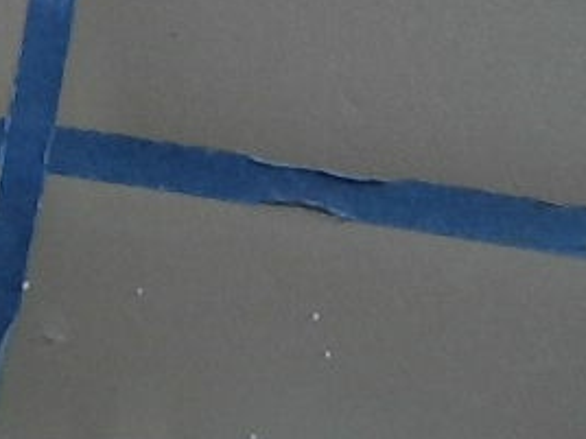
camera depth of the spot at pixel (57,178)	20 cm
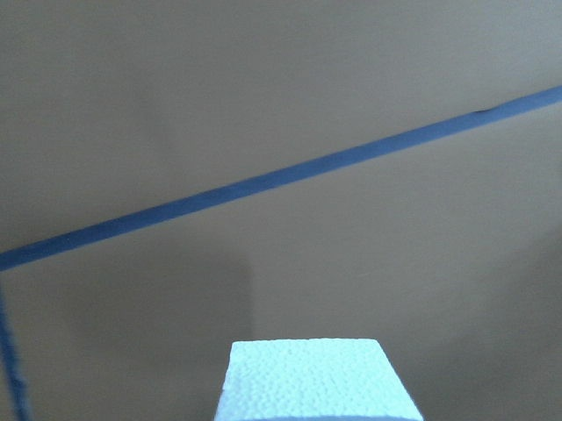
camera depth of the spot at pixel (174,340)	24 cm
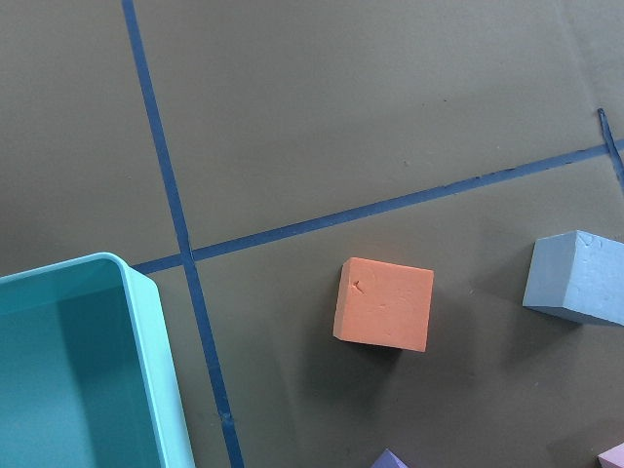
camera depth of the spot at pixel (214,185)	40 cm
